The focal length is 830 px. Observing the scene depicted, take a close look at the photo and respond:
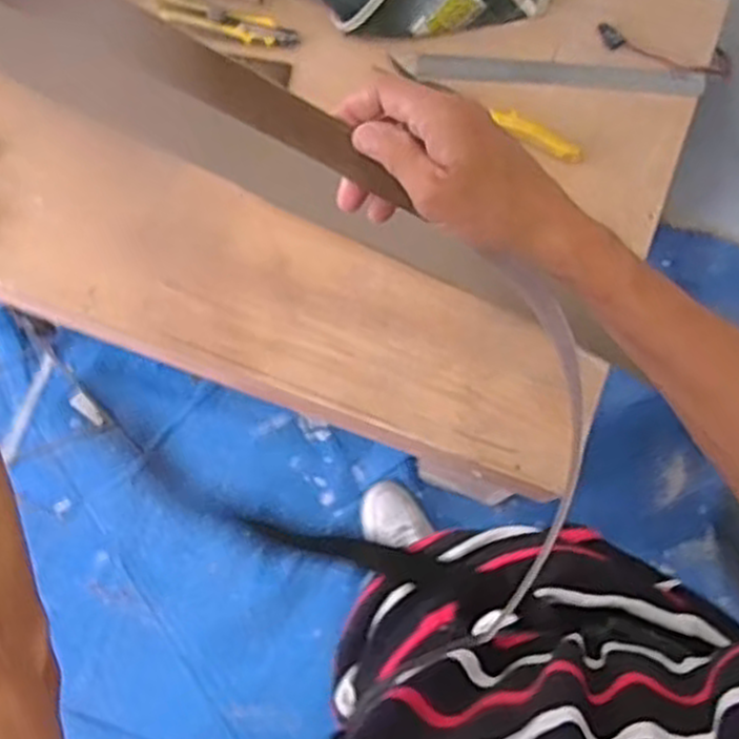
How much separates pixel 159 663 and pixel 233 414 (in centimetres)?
42.4

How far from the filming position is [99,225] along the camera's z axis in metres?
0.89

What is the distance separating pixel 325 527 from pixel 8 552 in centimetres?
109.6

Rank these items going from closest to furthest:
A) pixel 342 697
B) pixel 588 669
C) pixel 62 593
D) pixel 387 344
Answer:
1. pixel 588 669
2. pixel 342 697
3. pixel 387 344
4. pixel 62 593

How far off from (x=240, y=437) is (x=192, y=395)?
11.1cm

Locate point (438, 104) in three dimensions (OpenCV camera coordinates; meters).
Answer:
(0.036, -0.135, 0.423)

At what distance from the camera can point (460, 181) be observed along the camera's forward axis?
419 mm

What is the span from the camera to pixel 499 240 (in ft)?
1.39

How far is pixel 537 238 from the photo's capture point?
0.42 m

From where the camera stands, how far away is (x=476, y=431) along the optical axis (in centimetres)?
82.7

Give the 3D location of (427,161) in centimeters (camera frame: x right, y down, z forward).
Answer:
(3.1, -10.9, 43.4)

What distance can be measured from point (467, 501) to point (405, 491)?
0.356 ft

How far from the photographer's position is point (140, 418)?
1.47m

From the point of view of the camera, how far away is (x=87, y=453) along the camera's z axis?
145.0 cm

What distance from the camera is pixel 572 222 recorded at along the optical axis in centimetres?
41.2

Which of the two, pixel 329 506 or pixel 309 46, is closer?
pixel 309 46

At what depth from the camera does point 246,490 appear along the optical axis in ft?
4.75

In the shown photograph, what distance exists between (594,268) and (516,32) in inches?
24.05

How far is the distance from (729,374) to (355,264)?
0.52 m

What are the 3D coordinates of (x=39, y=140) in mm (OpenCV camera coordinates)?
(-357, -249, 918)

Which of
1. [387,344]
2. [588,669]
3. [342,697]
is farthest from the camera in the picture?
[387,344]

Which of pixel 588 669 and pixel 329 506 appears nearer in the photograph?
pixel 588 669

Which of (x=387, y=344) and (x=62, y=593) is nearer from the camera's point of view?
(x=387, y=344)
